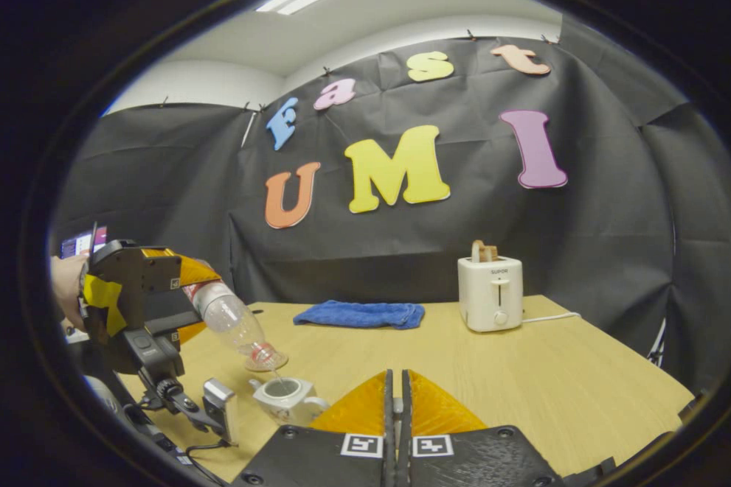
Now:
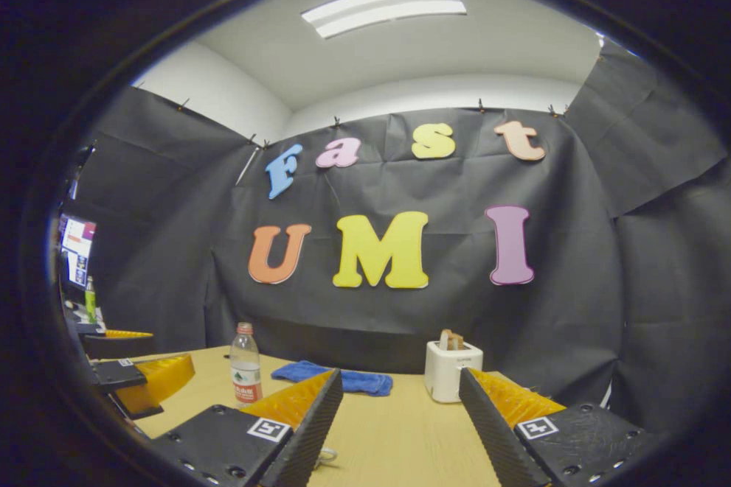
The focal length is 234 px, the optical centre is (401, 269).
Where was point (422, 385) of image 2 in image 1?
[457, 313]
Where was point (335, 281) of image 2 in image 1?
[352, 208]
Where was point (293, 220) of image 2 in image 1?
[301, 162]
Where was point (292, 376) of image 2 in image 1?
[315, 318]
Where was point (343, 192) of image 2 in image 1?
[346, 124]
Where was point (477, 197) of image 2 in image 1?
[488, 107]
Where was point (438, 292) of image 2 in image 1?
[463, 202]
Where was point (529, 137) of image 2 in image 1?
[529, 56]
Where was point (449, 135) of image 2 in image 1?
[445, 60]
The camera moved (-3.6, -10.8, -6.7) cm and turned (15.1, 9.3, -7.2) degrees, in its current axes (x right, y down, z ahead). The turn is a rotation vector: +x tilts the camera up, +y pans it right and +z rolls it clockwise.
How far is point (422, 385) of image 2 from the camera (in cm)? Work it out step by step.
Match in image 1: (457, 313)
Lens distortion: too large to triangulate
Depth by eye ~ 64.9 cm
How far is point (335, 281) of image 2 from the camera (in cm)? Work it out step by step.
Match in image 1: (352, 208)
Lens distortion: too large to triangulate
Depth by eye ~ 86.2 cm
